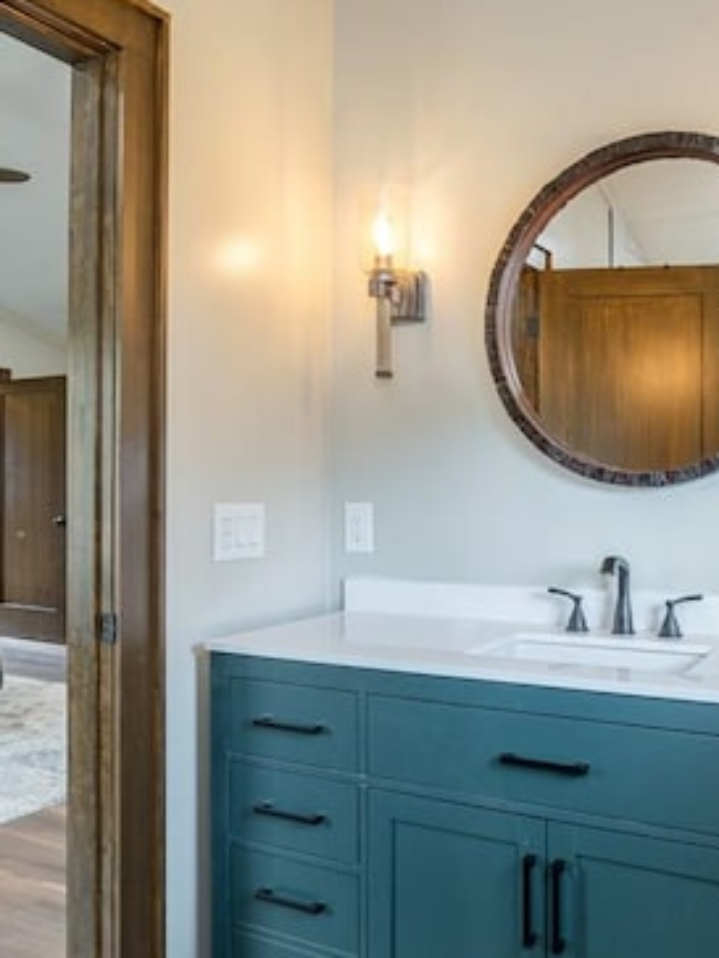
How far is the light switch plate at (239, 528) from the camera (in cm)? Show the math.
Edges: (239, 502), (239, 560)
Physical size ≈ 13.5 cm
Apparent size = 560 − 502 = 58 px
Focal length ≈ 920 px
Distance = focal length × physical size ÷ apparent size = 920 × 13.5 ÷ 58 = 214.1 cm
